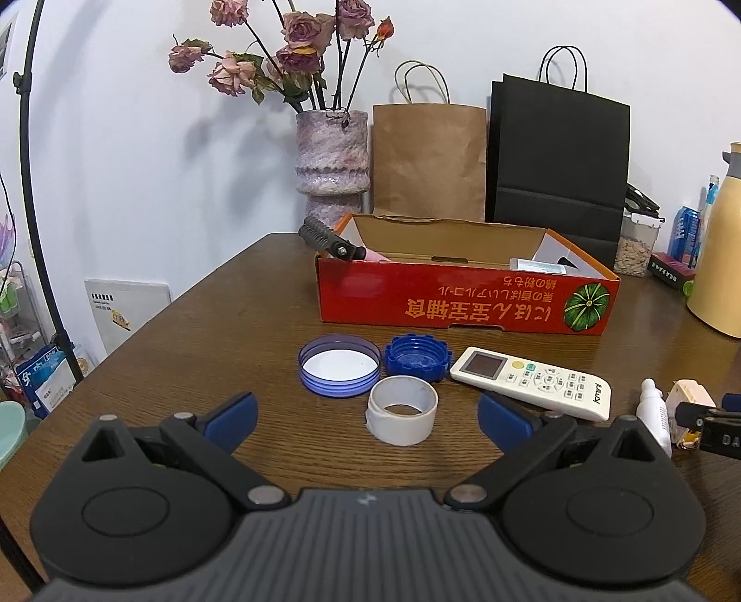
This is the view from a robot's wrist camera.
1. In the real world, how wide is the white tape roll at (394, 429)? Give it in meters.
About 0.042 m across.
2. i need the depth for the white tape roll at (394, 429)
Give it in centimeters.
It's roughly 20.3 cm from the lens.
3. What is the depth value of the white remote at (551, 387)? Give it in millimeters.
Depth: 226 mm.
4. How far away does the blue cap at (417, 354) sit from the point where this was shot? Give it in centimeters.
About 28.4 cm from the camera.
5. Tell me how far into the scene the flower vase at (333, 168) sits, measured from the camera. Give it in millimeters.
520 mm from the camera.
